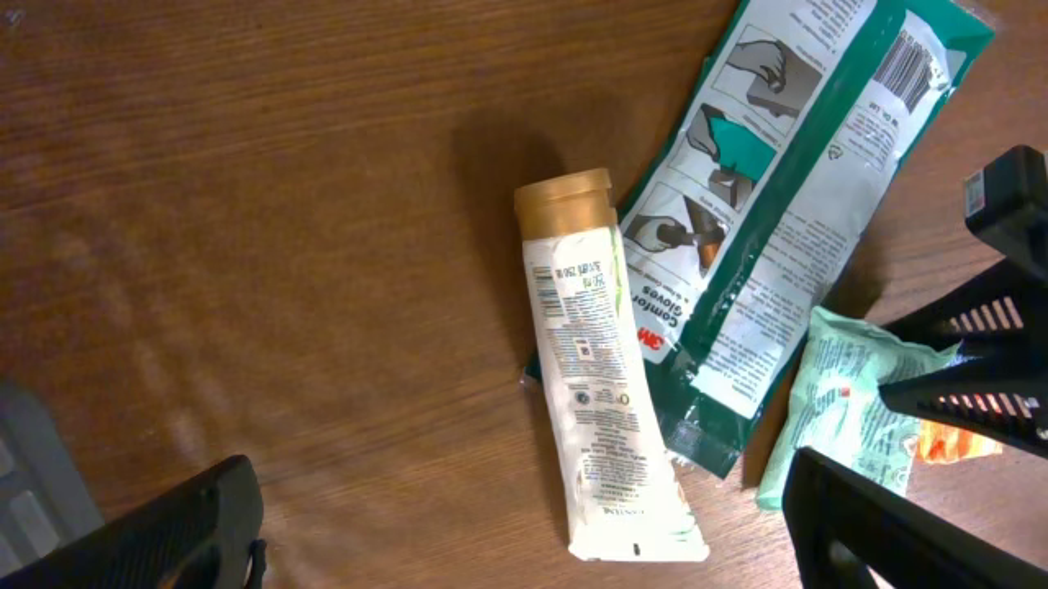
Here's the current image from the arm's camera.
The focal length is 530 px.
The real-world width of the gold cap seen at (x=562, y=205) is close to 25 millimeters.
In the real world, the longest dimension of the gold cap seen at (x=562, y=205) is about 42 millimeters.
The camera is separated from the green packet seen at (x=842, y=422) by 297 millimeters.
